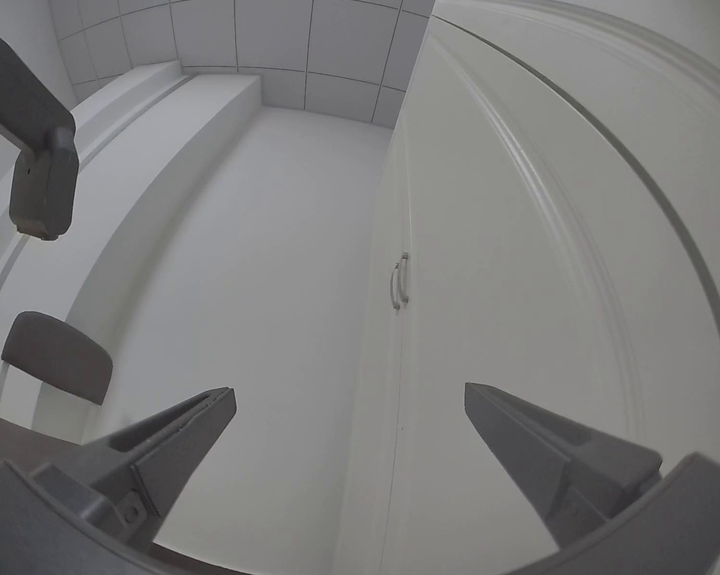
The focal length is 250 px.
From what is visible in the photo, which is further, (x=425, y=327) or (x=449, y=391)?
(x=425, y=327)

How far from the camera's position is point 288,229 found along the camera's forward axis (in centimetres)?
121.9

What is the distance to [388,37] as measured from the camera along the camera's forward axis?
1.277 metres

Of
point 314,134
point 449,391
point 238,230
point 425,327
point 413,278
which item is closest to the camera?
point 449,391

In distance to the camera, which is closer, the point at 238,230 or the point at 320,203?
the point at 238,230

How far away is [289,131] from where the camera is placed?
1.632 m

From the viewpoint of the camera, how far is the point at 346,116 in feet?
6.214

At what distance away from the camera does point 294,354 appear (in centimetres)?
96.2

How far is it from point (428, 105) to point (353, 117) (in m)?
1.747

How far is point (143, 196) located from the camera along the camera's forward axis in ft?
2.732

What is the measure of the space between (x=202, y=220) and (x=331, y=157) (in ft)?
3.086

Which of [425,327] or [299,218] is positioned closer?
[425,327]

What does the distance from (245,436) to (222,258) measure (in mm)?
778

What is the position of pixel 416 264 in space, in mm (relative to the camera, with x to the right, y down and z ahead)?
(105, -41, 455)

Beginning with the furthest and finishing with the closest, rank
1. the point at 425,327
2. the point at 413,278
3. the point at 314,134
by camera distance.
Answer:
the point at 314,134 → the point at 413,278 → the point at 425,327

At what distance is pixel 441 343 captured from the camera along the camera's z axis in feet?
1.040

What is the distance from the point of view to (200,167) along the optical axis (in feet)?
4.019

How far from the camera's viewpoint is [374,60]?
143.9cm

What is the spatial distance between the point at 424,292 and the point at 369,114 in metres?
2.103

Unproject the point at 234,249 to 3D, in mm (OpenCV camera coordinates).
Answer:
(-603, -174, 1103)

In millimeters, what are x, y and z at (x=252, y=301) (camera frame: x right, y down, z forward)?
(-460, 65, 1019)

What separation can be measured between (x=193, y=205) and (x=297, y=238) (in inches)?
25.41

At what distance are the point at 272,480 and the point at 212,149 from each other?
177.1 centimetres
